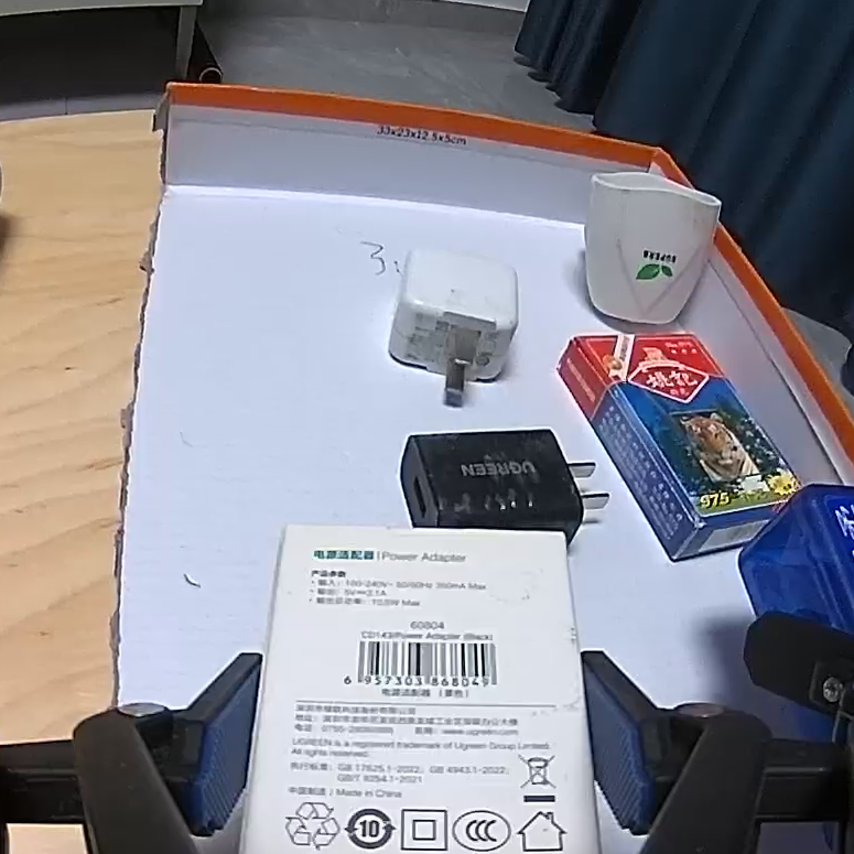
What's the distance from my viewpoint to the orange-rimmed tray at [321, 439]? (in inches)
About 9.8 in.

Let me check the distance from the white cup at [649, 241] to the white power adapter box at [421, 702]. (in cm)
About 22.1 cm.

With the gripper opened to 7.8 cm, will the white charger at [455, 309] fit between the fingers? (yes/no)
Yes.

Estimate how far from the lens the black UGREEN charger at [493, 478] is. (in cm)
About 22.5 cm.

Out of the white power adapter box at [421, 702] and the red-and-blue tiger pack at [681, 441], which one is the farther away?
The red-and-blue tiger pack.

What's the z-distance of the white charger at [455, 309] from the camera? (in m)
About 0.260 m.

